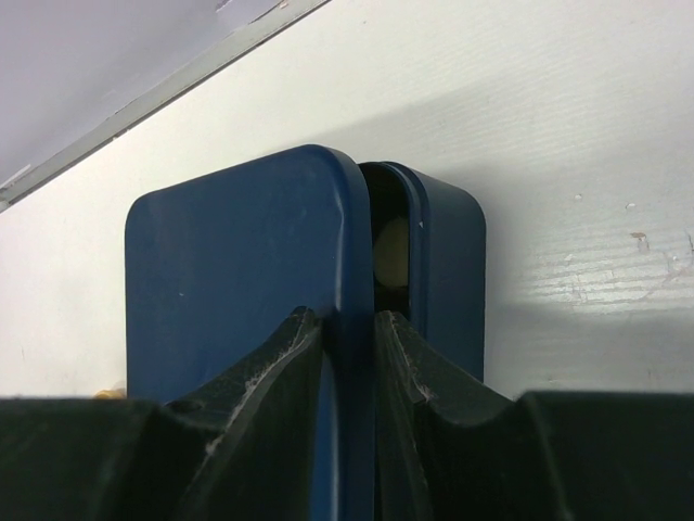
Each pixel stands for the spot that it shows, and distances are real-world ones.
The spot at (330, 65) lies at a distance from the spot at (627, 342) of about 0.209 m.
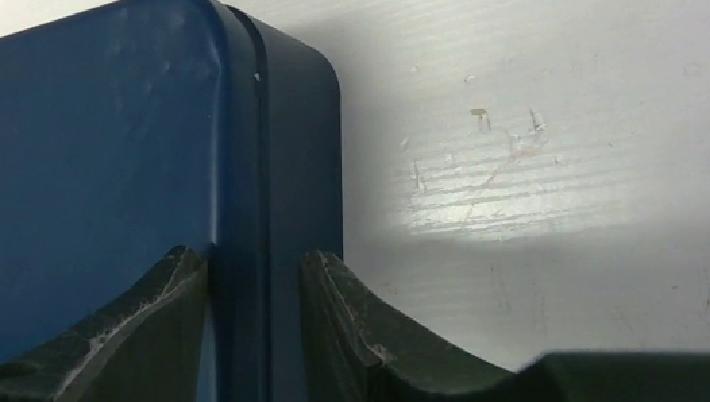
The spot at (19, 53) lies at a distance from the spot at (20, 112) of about 0.021 m.
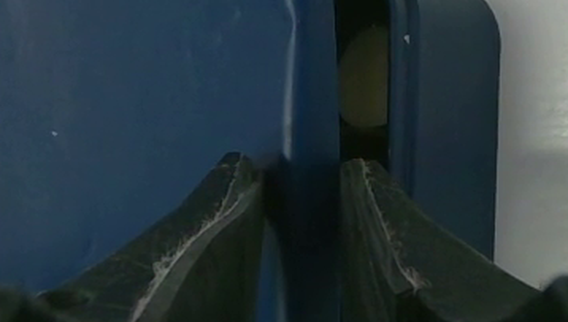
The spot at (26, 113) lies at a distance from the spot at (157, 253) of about 0.158 m.
